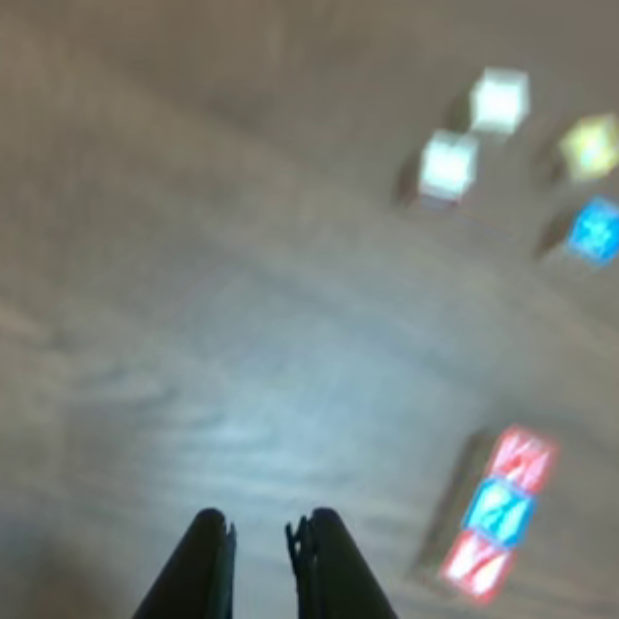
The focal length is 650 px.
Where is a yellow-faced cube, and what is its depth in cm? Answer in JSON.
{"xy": [591, 145], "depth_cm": 41.3}
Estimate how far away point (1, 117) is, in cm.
38.6
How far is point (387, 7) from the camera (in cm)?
44.7
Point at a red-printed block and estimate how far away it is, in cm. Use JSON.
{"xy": [475, 565], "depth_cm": 34.4}
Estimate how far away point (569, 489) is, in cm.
39.3
